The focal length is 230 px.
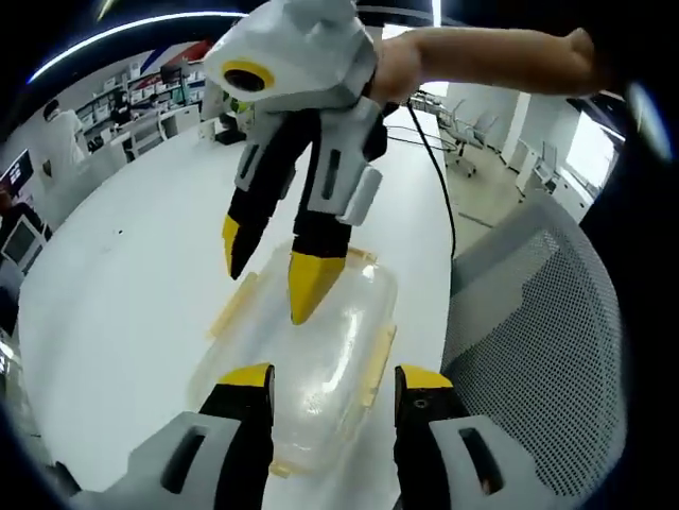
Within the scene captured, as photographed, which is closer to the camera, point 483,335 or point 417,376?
point 417,376

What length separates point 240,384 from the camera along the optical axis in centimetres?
8.2

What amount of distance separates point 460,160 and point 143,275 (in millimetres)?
3429

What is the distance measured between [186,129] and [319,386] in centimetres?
335.6

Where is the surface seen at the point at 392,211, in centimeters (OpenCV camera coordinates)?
(9.2, -8.4, 36.3)

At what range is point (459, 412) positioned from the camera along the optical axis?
2.26 inches

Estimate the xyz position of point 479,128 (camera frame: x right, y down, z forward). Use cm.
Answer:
(184.8, -174.1, 209.6)

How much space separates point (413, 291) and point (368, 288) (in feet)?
0.18

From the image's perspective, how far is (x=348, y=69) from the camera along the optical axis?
75mm

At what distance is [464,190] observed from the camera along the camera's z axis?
209.9 centimetres

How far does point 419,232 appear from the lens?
1.094ft

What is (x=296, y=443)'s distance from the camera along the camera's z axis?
0.14 metres

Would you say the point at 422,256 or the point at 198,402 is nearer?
the point at 198,402

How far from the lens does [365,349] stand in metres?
0.21

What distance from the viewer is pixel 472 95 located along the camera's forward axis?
276.7 centimetres

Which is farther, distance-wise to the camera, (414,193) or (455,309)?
(414,193)

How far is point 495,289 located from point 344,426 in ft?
0.73
